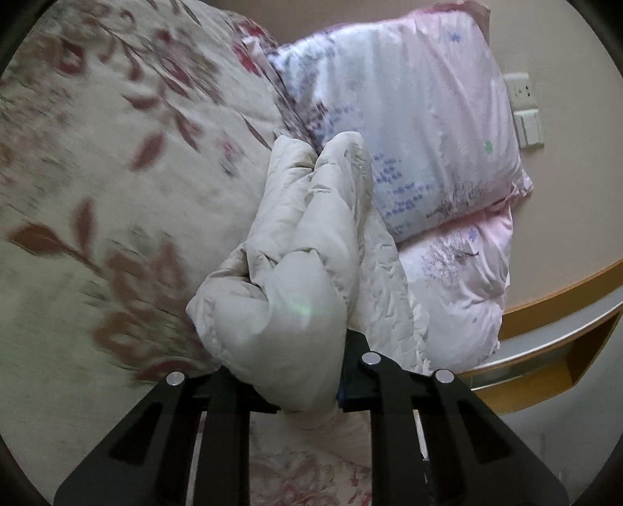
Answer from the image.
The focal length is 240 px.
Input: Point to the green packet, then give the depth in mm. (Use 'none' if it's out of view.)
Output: none
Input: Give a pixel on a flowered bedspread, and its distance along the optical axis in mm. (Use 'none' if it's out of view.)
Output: (117, 187), 88 mm
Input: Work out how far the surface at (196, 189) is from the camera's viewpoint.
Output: The surface at (196, 189) lies at roughly 138 mm from the camera.
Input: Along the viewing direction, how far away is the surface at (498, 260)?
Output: The estimated depth of the surface at (498, 260) from the camera is 394 mm.
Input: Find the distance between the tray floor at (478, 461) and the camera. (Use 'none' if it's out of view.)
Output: none
